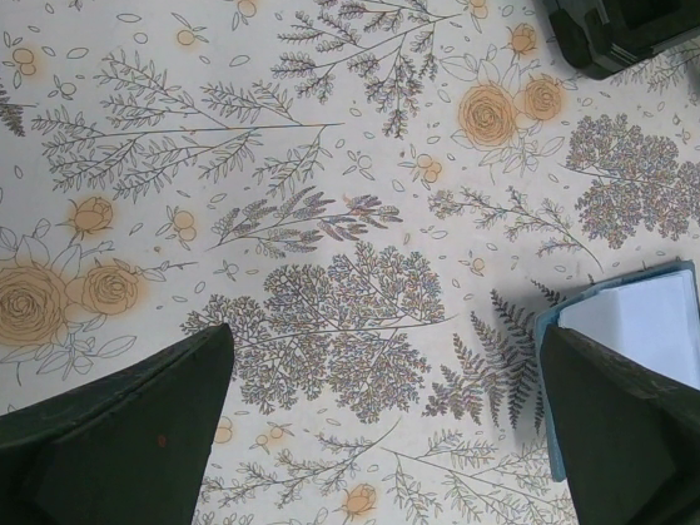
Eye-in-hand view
<question>How far off is the point at (164, 287) from whoever took this picture?</question>
<answer>about 299 millimeters</answer>
<question>Is the point at (455, 135) less than 200 millimeters out from the lens? (Y/N)</question>
<answer>N</answer>
<question>need distance the point at (164, 287) to the point at (386, 163)</question>
<answer>about 143 millimeters</answer>
<question>the camera and the point at (522, 199) less than 500 millimeters apart? (Y/N)</question>
<answer>Y</answer>
<question>Between the point at (333, 392) and the point at (178, 318), how far is it?</question>
<answer>about 97 millimeters</answer>
<question>Distance of the point at (654, 80) relative to the point at (522, 199)?</question>
<answer>about 132 millimeters</answer>
<question>The point at (178, 318) vs the point at (654, 80), which is nearer the lens?</question>
<answer>the point at (178, 318)</answer>
<question>Could you check if the point at (386, 163) is closer to the camera than 200 millimeters? (Y/N)</question>
<answer>N</answer>
